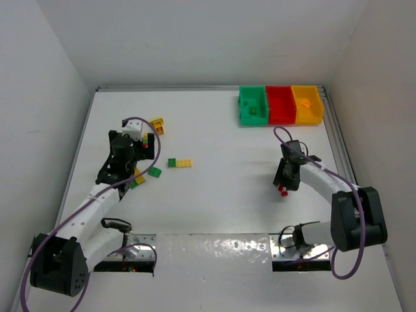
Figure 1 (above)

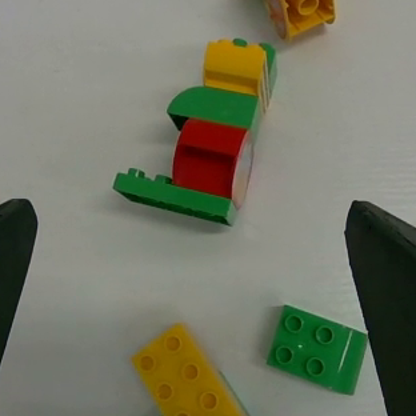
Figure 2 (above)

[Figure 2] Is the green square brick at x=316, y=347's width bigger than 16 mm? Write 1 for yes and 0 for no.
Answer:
1
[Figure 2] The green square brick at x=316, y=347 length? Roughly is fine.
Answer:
46 mm
